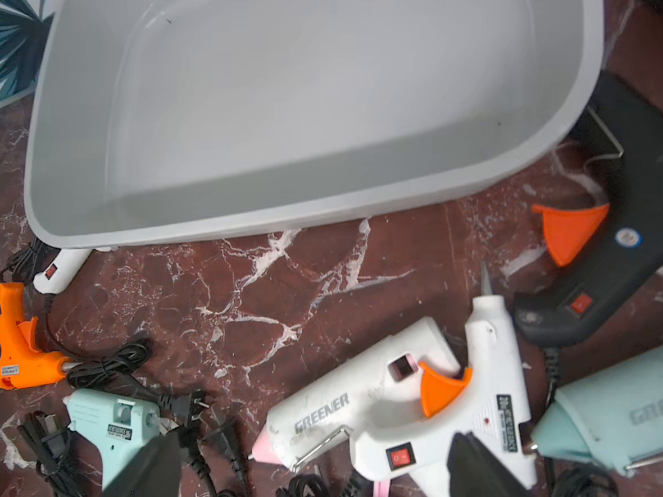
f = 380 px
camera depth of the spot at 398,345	0.26 m.
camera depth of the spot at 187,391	0.34 m.
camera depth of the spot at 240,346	0.34 m.
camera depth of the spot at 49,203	0.35 m.
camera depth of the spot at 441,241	0.30 m.
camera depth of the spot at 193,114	0.40 m.
